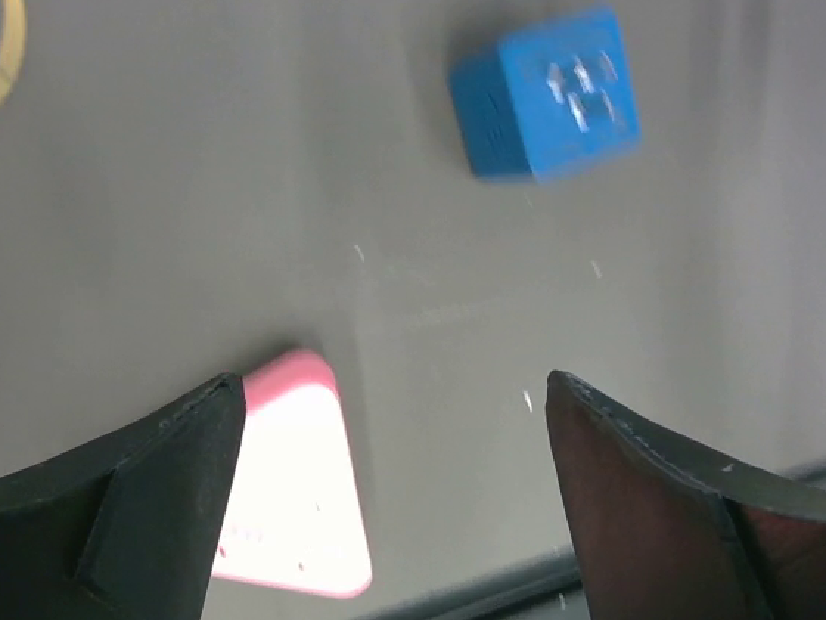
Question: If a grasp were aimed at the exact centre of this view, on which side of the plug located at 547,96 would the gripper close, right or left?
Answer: left

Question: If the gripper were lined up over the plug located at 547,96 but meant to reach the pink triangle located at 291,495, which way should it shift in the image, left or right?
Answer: left

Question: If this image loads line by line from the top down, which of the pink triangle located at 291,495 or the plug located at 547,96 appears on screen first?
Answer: the plug

